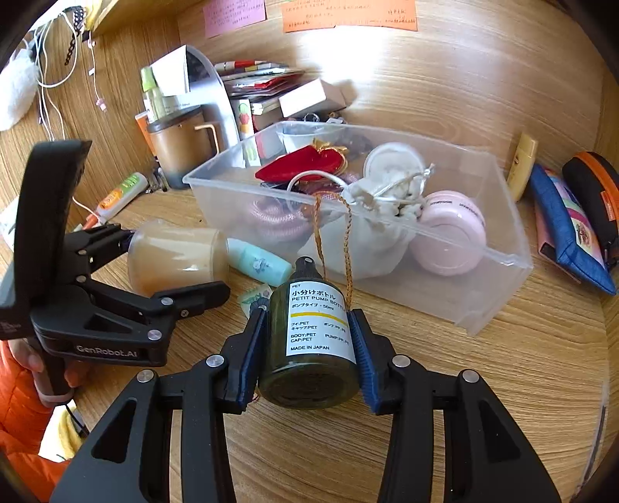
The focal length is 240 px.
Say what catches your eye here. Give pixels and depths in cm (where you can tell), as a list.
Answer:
- pale blue tube (259, 265): 17.3 cm
- dark green pump bottle (313, 341): 8.4 cm
- clear plastic bin (499, 298)

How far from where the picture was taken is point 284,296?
106 millimetres

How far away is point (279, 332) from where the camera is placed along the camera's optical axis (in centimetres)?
9.2

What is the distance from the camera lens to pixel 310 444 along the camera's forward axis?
0.316 ft

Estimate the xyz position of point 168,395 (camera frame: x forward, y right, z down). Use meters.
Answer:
(0.060, -0.046, 0.046)

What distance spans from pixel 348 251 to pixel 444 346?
0.286 ft

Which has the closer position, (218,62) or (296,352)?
(296,352)

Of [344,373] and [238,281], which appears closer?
[344,373]

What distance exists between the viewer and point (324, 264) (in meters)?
0.159

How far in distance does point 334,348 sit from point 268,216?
0.312ft

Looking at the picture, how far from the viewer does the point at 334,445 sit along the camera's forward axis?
0.312 feet

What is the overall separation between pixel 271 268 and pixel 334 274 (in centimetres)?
4.4

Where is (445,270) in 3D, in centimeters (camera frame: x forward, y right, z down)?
(10.6, 7.0, 0.6)

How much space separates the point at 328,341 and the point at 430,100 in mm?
312

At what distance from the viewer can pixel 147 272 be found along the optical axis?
0.127 m

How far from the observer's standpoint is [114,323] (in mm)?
85

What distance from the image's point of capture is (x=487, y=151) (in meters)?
0.230
